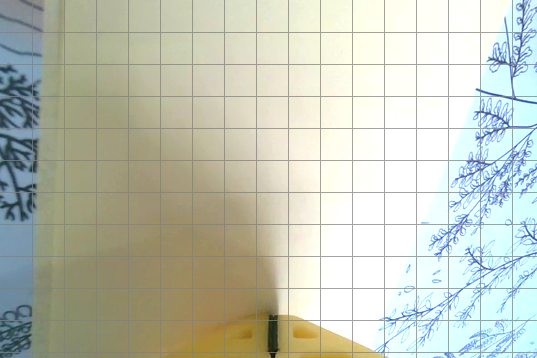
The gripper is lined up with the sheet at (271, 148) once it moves 0.0cm to the left and 5.0cm up.
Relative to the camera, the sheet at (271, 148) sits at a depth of 7.3cm.
